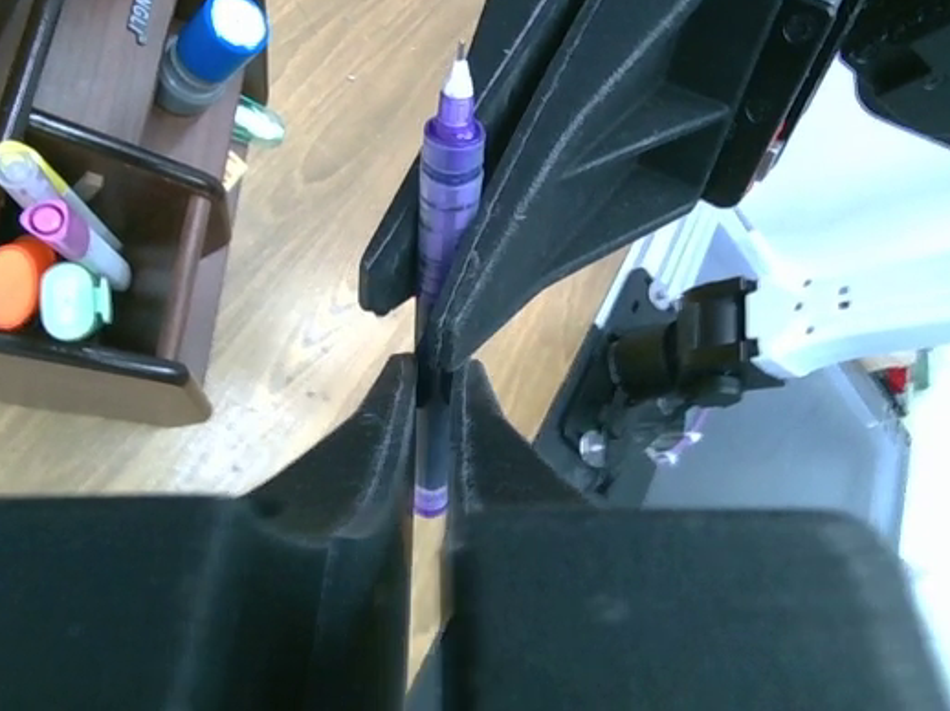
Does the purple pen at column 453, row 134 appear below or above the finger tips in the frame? In the frame, the purple pen at column 453, row 134 is above the finger tips.
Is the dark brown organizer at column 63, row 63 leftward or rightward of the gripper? Easy: left.
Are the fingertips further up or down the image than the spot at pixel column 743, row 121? In the image, the fingertips appear further down.
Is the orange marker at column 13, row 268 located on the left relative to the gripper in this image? Yes
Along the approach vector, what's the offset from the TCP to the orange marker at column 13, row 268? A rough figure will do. 6 centimetres forward.
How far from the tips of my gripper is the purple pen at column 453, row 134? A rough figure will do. My estimate: 6 centimetres.
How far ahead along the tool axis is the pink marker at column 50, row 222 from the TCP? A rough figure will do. About 6 centimetres.
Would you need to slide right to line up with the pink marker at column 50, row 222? No
